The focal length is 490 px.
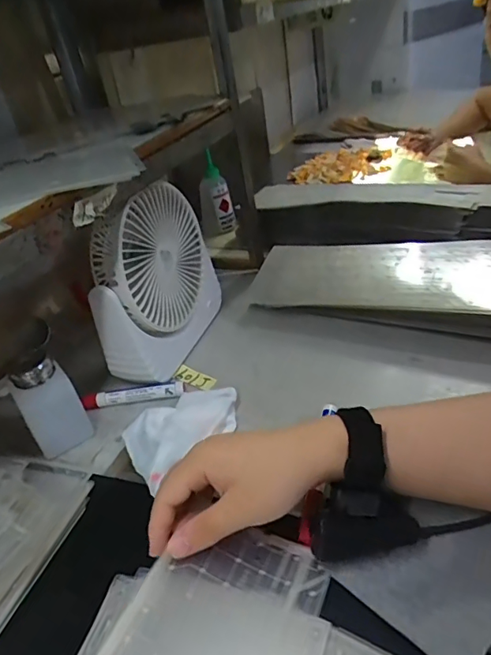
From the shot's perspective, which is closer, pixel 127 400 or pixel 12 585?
pixel 12 585

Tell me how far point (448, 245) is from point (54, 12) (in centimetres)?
60.0

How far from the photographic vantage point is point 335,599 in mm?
327

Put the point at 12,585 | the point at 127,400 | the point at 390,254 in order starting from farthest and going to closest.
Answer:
the point at 390,254
the point at 127,400
the point at 12,585

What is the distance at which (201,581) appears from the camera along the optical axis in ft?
1.100

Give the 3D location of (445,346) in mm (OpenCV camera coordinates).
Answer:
(216, 21, 531)

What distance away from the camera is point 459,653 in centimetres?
28.4

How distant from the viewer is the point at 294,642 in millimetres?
308

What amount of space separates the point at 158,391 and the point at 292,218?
1.211ft

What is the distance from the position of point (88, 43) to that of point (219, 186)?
311 mm

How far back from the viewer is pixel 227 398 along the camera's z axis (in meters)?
0.498

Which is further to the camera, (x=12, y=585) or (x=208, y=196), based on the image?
(x=208, y=196)

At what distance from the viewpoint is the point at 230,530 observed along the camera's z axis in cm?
33.6

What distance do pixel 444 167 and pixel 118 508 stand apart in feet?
2.945

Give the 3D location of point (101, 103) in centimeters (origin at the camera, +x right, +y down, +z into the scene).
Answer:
(-21.4, -33.2, 72.9)

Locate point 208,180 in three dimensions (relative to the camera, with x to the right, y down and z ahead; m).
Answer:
(-0.067, -0.268, 0.894)

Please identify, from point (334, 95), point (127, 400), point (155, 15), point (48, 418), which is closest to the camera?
point (48, 418)

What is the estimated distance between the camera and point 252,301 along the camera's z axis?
25.57 inches

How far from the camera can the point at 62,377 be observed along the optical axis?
487 mm

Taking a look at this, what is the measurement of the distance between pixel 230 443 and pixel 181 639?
12.4 centimetres

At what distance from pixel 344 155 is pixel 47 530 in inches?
44.85

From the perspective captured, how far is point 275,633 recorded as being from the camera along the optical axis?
31.3 cm
